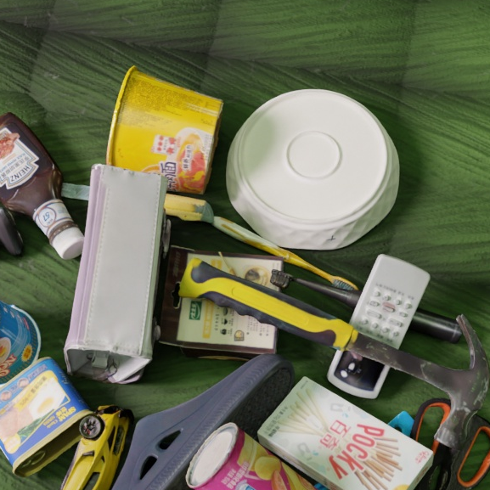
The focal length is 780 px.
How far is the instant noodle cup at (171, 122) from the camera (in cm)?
88.5
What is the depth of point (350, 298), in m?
0.821
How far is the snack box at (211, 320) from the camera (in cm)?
85.1
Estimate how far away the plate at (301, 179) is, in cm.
90.5
